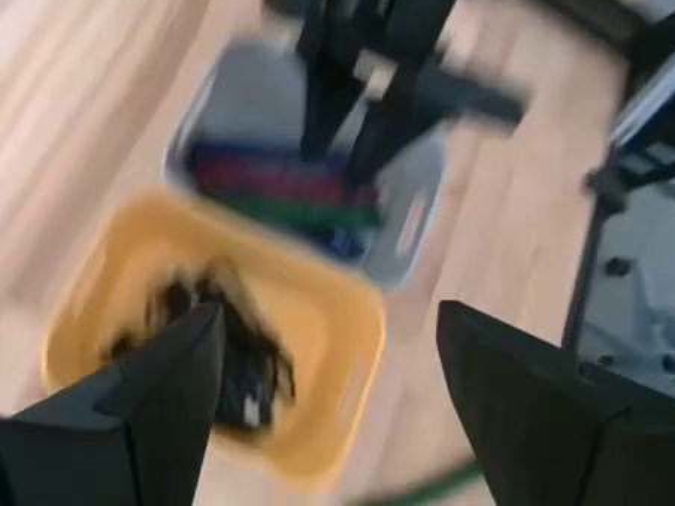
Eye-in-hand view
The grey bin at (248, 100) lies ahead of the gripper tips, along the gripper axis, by 0.349 metres.
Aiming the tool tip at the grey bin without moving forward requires 0.049 metres left and 0.027 metres up.
